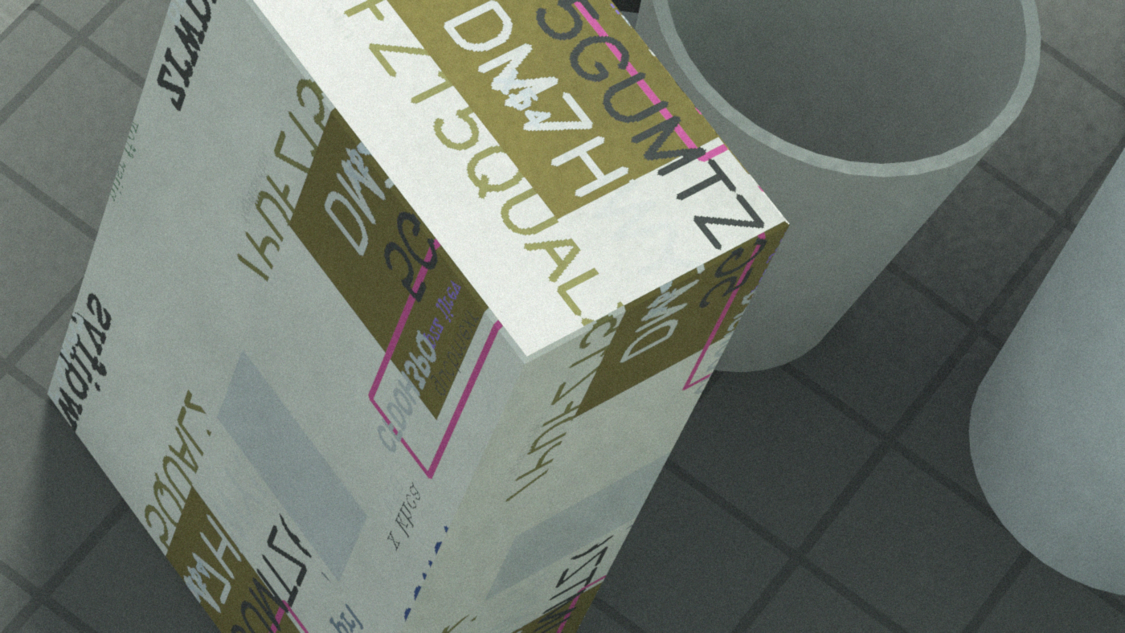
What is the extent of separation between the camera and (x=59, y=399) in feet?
3.308

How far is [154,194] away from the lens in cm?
93.6

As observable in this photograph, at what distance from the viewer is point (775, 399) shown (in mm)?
1054

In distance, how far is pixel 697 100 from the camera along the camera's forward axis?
975 millimetres

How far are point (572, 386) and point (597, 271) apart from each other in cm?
2.4

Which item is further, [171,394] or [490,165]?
[171,394]

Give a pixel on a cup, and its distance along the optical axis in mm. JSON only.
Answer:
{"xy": [849, 111], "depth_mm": 1059}

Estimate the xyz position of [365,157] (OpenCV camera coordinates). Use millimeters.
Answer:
(-34, -27, 865)

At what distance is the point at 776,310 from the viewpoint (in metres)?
1.028

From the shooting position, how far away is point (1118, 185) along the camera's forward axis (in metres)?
0.985

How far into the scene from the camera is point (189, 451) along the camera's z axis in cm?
97.0

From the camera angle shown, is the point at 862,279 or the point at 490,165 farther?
the point at 862,279

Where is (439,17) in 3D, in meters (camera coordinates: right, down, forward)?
(-0.021, -0.052, 0.883)

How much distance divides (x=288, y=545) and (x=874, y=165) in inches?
5.28

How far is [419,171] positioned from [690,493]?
189 millimetres

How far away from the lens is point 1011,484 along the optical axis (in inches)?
41.10

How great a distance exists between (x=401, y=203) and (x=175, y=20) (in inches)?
2.57

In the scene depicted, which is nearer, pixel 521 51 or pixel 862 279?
pixel 521 51
